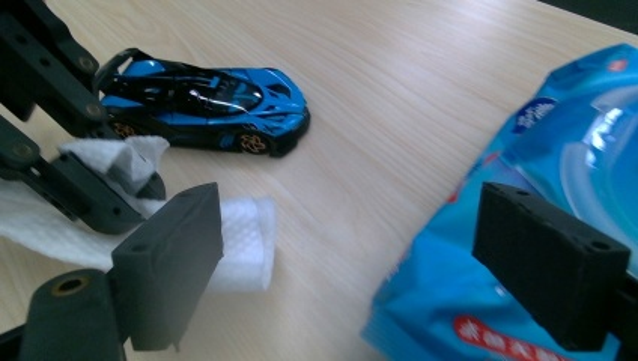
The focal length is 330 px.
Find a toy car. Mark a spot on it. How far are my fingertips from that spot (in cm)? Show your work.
Where the fingertips would meet: at (344, 205), depth ≈ 11.2 cm
Toy car: at (233, 109), depth ≈ 21.7 cm
Ahead = object depth - fingertip depth = 21.7 - 11.2 = 10.5 cm
Right of the fingertips ≈ -6.5 cm
Down from the fingertips ≈ -5.6 cm
Straight-line distance = √(ahead² + right² + down²) = √(10.5² + (-6.5)² + (-5.6)²) = 13.6 cm
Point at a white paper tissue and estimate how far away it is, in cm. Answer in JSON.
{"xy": [33, 224], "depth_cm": 12.7}
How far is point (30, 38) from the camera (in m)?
0.124
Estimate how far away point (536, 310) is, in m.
0.070
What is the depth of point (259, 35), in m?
0.318
